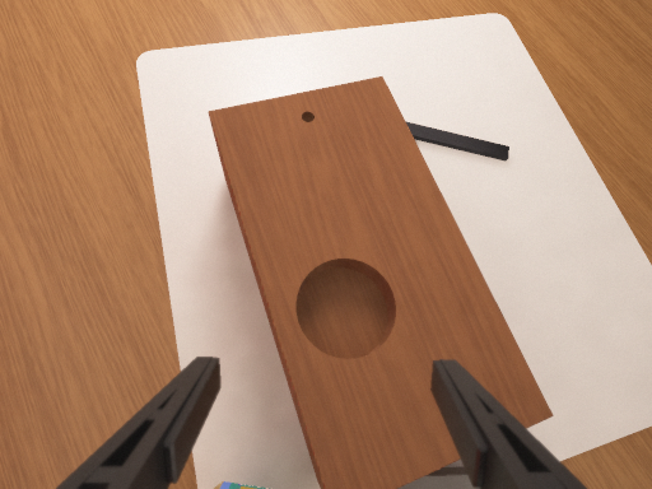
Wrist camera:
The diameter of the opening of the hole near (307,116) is 8 millimetres.
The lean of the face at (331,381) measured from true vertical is 90 deg.
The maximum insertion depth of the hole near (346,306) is 16 millimetres.
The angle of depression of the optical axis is 68 deg.
